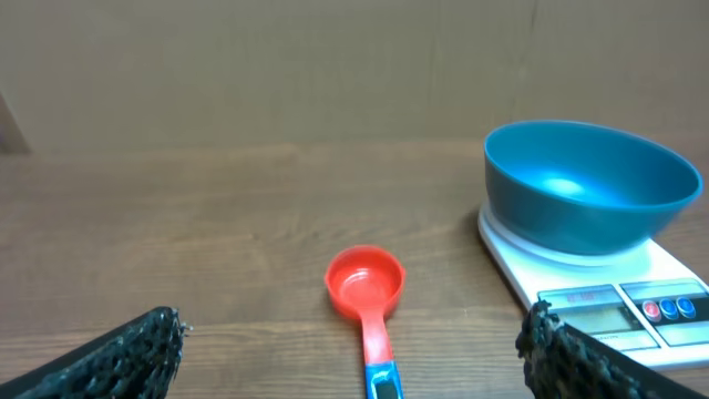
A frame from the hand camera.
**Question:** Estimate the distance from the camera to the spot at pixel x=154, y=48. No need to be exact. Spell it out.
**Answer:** twenty inches

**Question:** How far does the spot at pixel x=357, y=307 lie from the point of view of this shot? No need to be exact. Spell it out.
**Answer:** eleven inches

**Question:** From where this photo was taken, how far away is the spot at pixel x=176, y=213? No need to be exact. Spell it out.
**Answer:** seventeen inches

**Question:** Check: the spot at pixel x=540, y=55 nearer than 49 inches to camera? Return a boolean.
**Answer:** true

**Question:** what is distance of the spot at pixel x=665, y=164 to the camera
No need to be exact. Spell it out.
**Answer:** thirteen inches

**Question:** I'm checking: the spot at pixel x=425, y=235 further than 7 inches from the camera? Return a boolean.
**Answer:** true

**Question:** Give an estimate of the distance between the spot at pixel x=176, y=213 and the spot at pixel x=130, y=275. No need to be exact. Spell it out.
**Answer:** four inches

